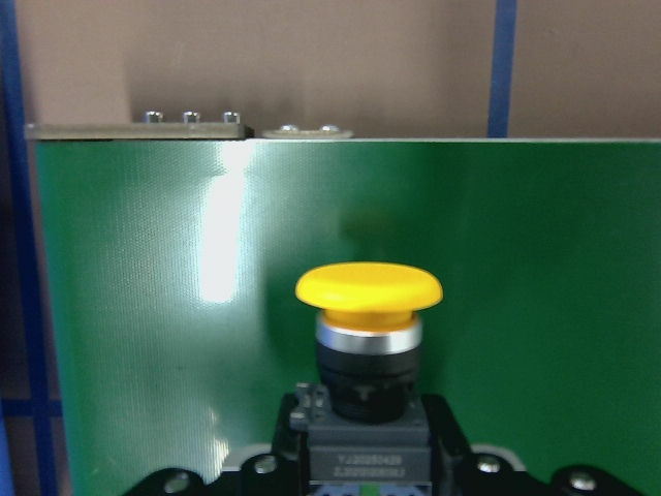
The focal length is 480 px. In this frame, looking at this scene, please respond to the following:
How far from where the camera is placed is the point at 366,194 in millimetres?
177

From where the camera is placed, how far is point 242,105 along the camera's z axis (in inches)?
9.25

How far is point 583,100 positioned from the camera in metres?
0.234

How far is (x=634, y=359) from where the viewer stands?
0.188 metres

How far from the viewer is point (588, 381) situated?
189 millimetres

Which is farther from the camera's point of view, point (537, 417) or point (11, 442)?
point (11, 442)

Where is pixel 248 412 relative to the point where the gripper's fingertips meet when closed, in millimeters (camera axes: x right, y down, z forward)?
(-46, 8, 31)

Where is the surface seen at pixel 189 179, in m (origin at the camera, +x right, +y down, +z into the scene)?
(-0.053, -0.026, 0.175)

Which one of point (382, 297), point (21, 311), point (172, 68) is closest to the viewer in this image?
point (382, 297)

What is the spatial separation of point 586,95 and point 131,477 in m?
0.268

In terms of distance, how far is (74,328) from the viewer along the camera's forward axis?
0.608ft

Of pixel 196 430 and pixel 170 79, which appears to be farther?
pixel 170 79

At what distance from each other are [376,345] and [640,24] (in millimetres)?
217

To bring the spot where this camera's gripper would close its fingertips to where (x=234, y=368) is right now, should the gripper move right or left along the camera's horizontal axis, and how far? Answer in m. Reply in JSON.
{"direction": "left", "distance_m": 0.051}

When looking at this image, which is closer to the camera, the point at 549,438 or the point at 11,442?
the point at 549,438

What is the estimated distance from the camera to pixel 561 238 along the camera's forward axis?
0.592ft

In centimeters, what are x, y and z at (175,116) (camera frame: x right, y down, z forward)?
(-7.8, -6.6, 23.6)

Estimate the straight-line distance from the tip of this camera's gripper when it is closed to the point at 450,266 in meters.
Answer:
0.064

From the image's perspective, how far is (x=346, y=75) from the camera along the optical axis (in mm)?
232

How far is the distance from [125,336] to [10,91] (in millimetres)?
145

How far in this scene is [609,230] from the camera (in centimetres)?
18.0

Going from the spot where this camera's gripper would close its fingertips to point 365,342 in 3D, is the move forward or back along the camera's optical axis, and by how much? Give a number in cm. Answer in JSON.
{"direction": "back", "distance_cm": 3.7}

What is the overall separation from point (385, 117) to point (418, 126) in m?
0.017

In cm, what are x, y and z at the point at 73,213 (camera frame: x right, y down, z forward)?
(-9.6, -1.4, 17.7)

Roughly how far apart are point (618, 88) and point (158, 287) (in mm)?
231

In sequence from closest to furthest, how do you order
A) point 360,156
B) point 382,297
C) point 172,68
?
point 382,297
point 360,156
point 172,68

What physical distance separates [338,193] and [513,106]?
0.115 meters
